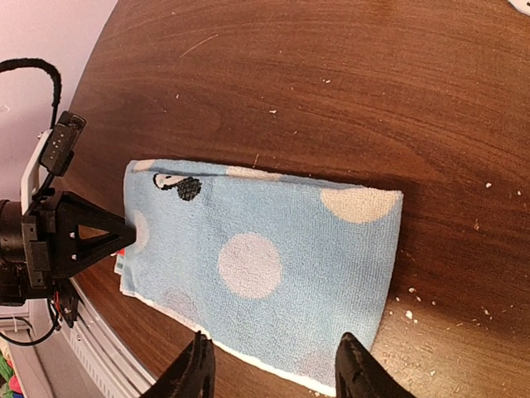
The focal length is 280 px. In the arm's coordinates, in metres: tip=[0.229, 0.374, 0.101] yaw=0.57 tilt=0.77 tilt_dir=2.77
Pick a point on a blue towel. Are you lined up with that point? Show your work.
Blue towel: at (269, 263)
Spot straight below the gripper: (335, 308)
Offset right in the picture ≈ -0.043 m
Offset up in the picture ≈ 0.028 m
Picture right, in the arm's axes = (cos(yaw), sin(yaw)) = (cos(0.57), sin(0.57)) = (0.842, 0.540)
Picture up, in the arm's axes = (-sin(yaw), cos(yaw)) = (-0.540, 0.842)
Move = offset right × picture right + offset up × picture up = -0.043 × (0.842, 0.540) + 0.028 × (-0.540, 0.842) = (-0.051, 0.000) m
Goal = tip + move = (0.229, 0.374) + (-0.051, 0.000) = (0.178, 0.374) m
Length of the move = √((-0.051)² + 0.000²) = 0.051 m
Lined up (within 0.02 m)? 0.051 ≥ 0.02, so no
